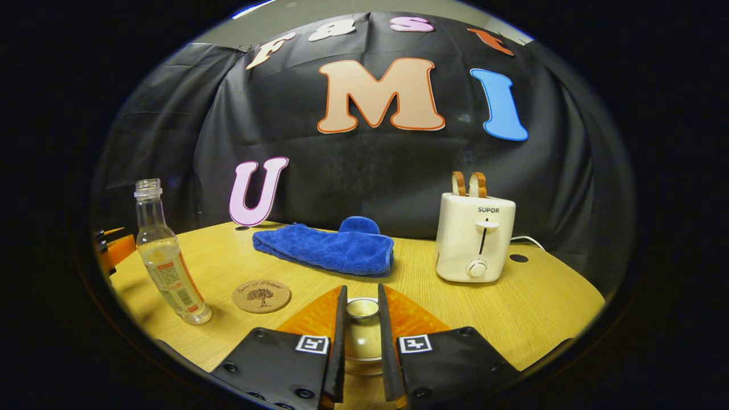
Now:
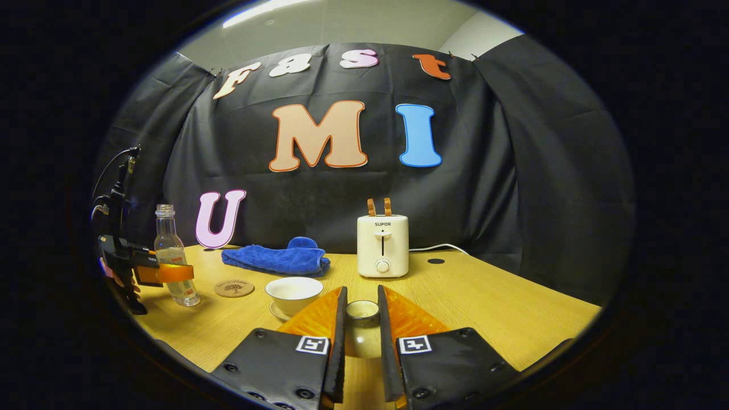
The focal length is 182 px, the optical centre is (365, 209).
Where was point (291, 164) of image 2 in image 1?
[347, 123]
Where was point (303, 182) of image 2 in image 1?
[361, 146]
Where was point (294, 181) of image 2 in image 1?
[349, 145]
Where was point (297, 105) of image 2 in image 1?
[349, 61]
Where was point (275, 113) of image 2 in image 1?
[323, 69]
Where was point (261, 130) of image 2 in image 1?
[306, 89]
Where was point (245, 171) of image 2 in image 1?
[287, 136]
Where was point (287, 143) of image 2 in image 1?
[341, 99]
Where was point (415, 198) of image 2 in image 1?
[501, 176]
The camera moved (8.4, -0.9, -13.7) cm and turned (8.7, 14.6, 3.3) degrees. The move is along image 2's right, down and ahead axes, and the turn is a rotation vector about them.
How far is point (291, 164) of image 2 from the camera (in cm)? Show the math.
Same point in image 1: (347, 123)
Lens distortion: too large to triangulate
Estimated depth ≈ 63.4 cm
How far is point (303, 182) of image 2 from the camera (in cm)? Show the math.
Same point in image 1: (361, 146)
Lens distortion: too large to triangulate
Estimated depth ≈ 65.0 cm
